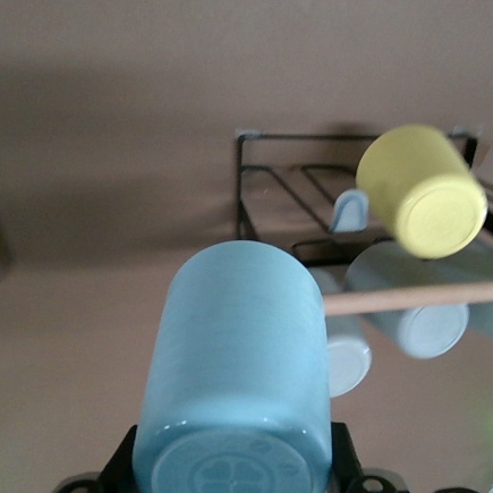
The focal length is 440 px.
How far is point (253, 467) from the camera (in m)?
0.12
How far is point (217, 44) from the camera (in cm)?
33.8
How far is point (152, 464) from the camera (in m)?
0.12
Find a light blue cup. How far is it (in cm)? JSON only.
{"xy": [232, 452], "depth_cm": 11.8}
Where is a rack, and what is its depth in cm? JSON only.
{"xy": [307, 169], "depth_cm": 40.4}
